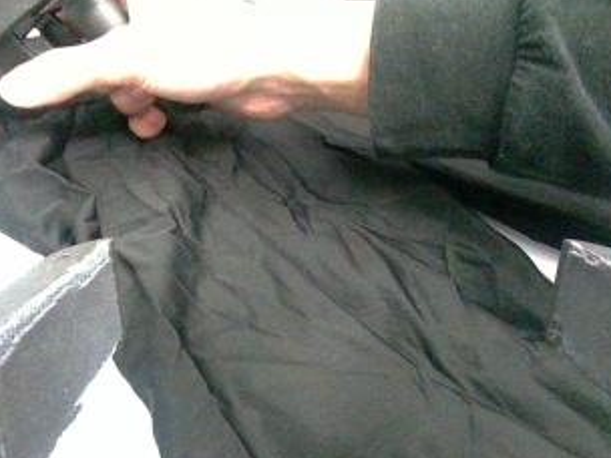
<question>whats closer to the camera the spot at (x=380, y=332) or the spot at (x=579, y=97)</question>
<answer>The spot at (x=579, y=97).</answer>
<question>How far apart, point to point, are the spot at (x=380, y=332) and the spot at (x=177, y=9)? Roughly is fine.</question>
<answer>About 165mm.</answer>
<question>Are the camera and the spot at (x=487, y=157) separated by more than 100mm?</question>
<answer>Yes.</answer>
<question>Check whether the distance from the camera to the spot at (x=545, y=386) exceeds 100mm.</question>
<answer>Yes.</answer>
<question>depth from camera for the spot at (x=388, y=83)
Roughly is fine.</question>
<answer>About 173mm.</answer>
